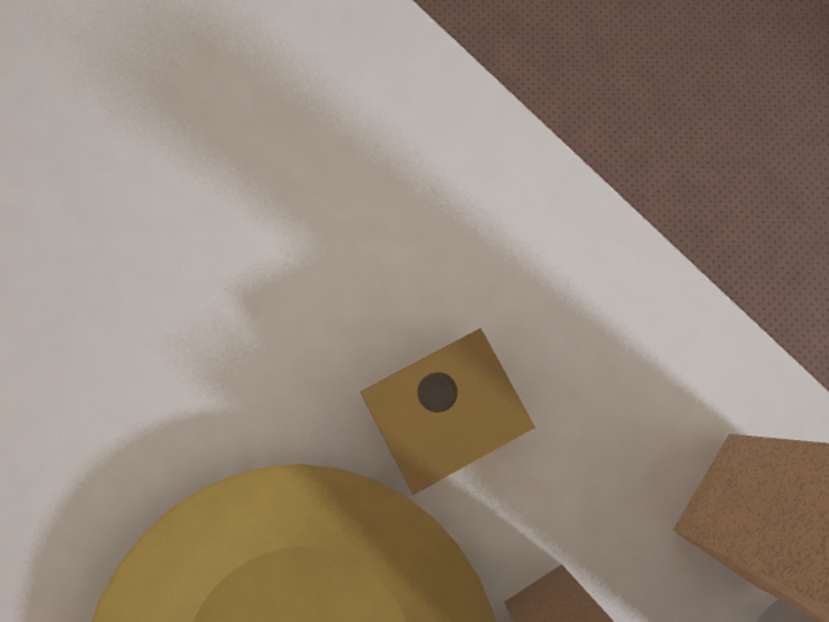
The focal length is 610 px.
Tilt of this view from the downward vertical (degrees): 9
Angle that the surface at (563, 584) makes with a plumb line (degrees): 0
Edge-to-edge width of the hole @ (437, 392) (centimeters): 2.4
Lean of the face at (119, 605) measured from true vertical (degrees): 66
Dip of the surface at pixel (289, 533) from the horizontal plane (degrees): 17
